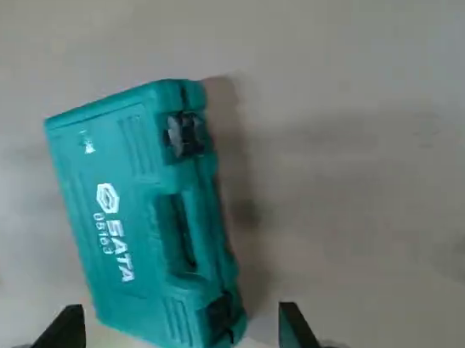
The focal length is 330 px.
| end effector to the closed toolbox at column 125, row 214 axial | 26.5 cm |
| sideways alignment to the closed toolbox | left 9.1 cm |
